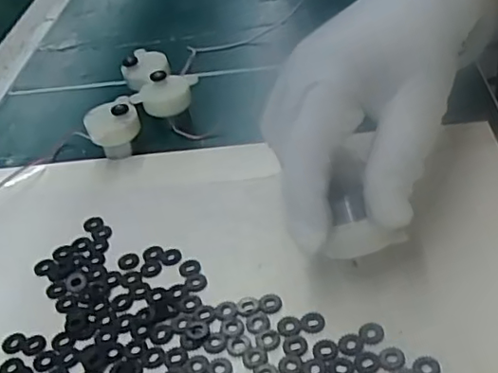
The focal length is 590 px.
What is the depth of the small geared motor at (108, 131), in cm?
36.7
